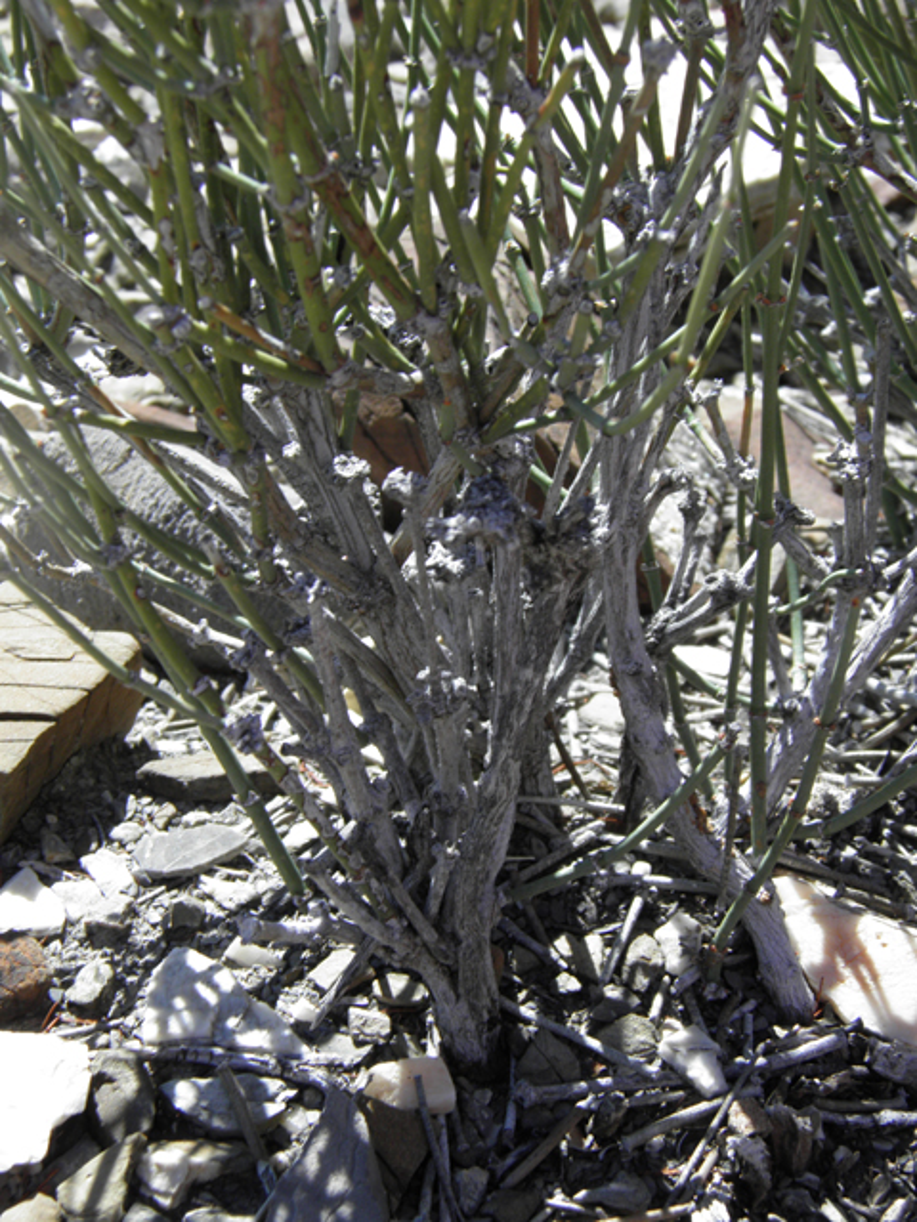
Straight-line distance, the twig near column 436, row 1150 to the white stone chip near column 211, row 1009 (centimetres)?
~6.4cm

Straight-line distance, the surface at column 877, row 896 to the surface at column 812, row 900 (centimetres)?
~2.3cm

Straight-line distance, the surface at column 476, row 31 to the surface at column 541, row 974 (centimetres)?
~22.6cm

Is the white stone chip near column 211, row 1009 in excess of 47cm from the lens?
No

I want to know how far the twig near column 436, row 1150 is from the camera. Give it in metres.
~0.326m

